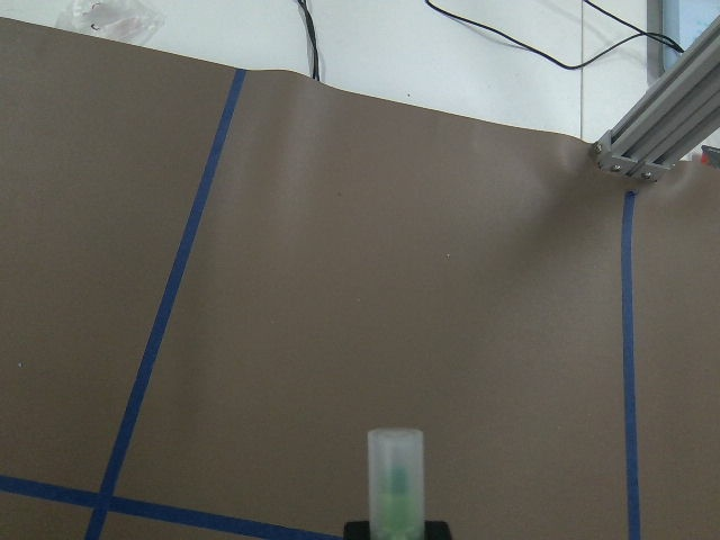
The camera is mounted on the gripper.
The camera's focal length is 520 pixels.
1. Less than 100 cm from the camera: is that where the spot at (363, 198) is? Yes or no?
Yes
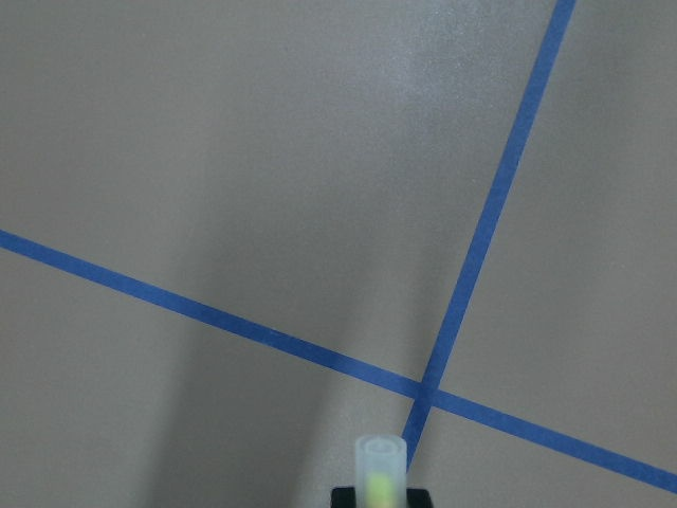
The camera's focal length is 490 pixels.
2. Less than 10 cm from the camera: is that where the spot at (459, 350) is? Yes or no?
No
